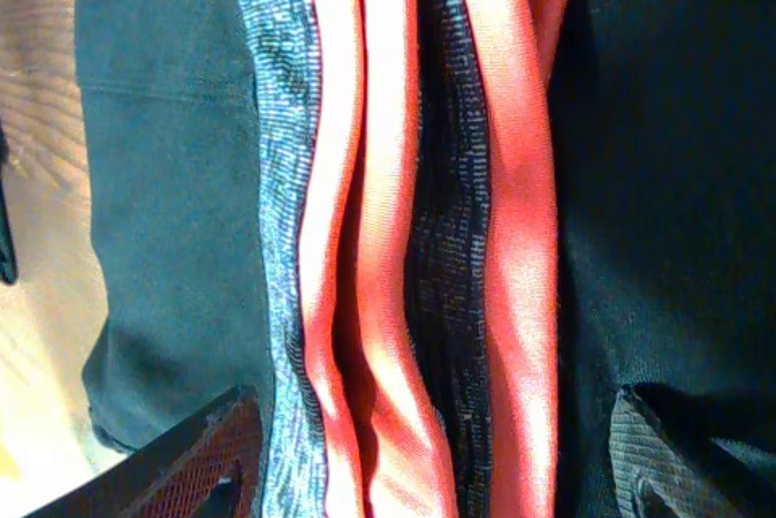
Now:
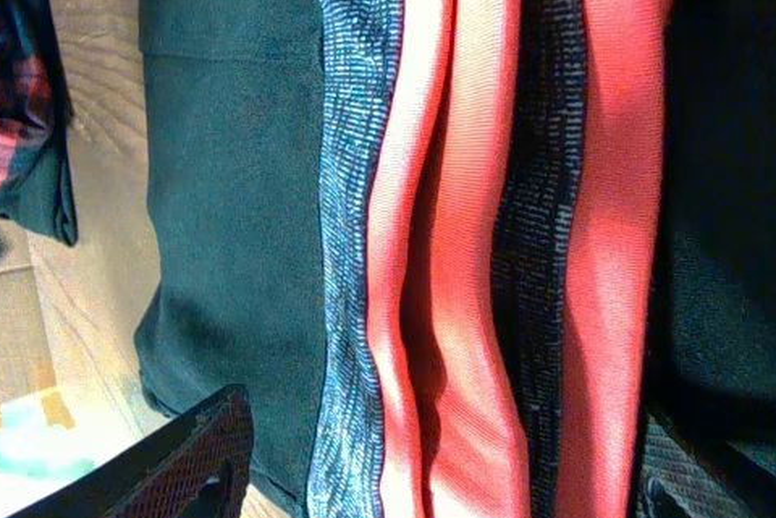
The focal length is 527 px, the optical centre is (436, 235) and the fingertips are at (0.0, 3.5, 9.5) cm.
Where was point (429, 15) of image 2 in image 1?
[346, 70]
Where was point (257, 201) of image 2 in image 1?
[202, 235]
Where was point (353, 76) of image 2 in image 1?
[282, 121]
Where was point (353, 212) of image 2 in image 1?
[285, 250]
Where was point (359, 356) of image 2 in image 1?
[300, 383]
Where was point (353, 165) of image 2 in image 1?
[284, 206]
